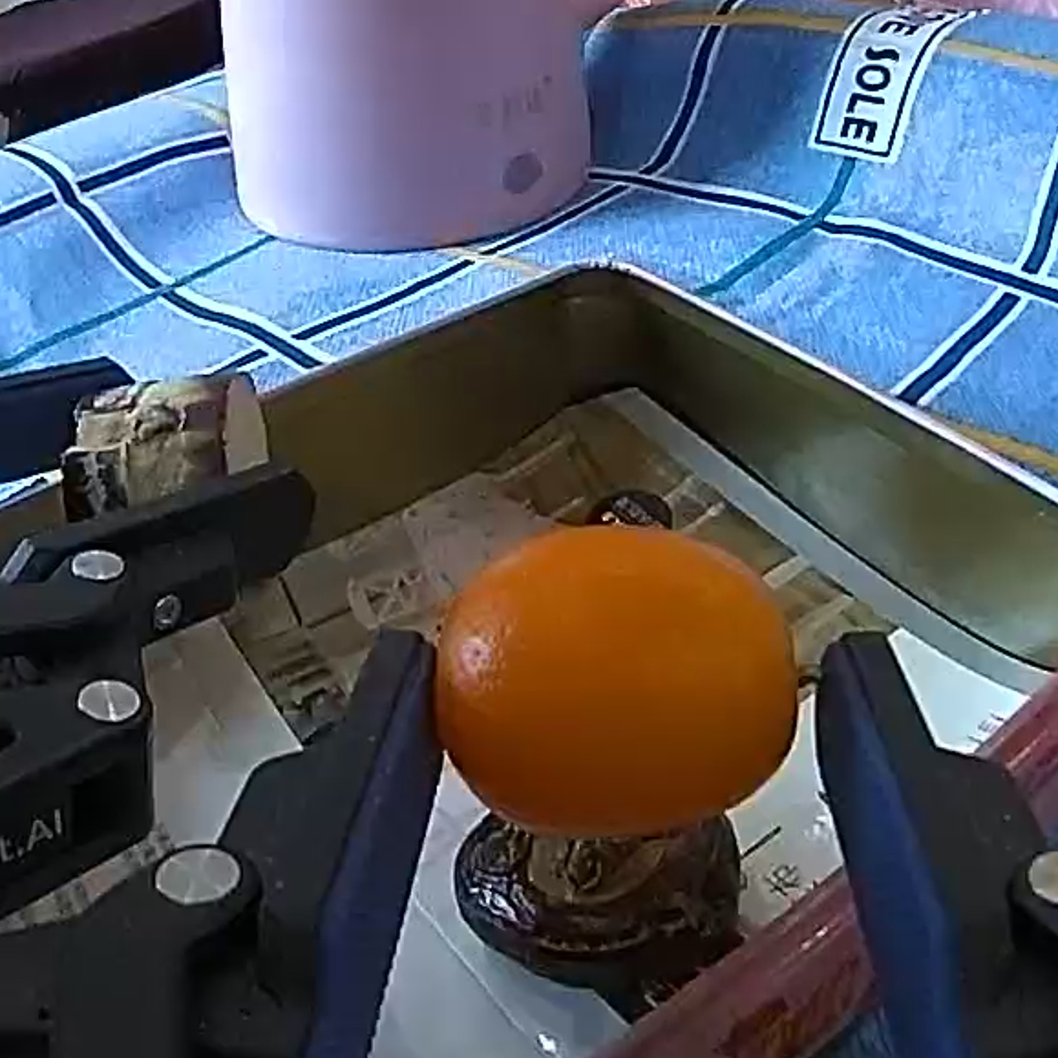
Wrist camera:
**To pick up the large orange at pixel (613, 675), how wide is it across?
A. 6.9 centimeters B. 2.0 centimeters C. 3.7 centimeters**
C.

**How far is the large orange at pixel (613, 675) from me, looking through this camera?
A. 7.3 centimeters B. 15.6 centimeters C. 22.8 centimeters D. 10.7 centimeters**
D.

